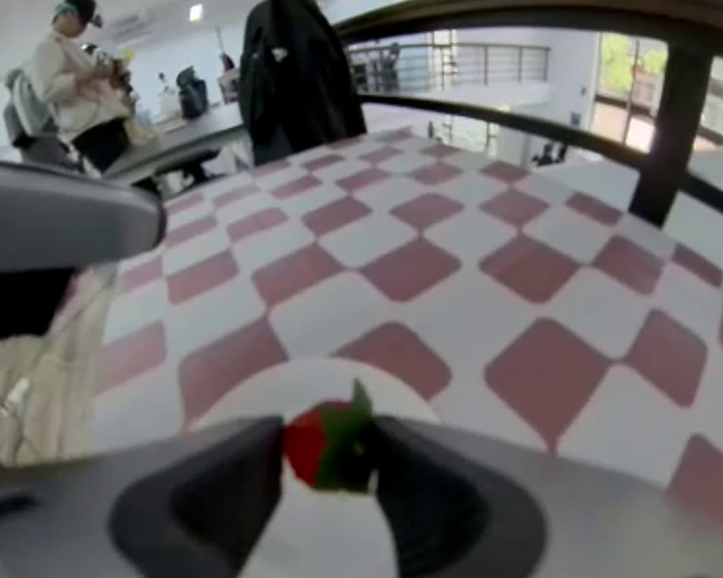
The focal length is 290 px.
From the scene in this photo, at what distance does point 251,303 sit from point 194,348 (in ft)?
0.20

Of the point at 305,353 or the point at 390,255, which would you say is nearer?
the point at 305,353

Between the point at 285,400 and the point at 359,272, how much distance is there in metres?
0.13

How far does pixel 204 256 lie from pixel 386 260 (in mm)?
208

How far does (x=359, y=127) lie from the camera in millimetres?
704

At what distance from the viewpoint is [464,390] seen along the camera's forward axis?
17.1cm

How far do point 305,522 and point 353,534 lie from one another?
0.081ft

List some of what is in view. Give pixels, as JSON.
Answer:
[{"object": "strawberry", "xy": [313, 447]}, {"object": "white plate", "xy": [301, 575]}]

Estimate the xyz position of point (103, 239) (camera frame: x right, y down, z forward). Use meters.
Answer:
(-0.082, -0.016, 0.071)

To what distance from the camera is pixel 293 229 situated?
0.33 m

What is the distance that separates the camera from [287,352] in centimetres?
20.2

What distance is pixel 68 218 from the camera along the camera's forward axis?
62 mm

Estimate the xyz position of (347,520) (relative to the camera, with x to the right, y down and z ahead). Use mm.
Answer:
(-4, 113, 122)

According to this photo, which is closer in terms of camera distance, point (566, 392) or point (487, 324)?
point (566, 392)

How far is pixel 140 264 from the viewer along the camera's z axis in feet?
1.02

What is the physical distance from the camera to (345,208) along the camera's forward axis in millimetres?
352

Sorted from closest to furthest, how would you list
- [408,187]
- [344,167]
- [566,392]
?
[566,392]
[408,187]
[344,167]

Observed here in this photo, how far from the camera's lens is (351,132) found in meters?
0.69
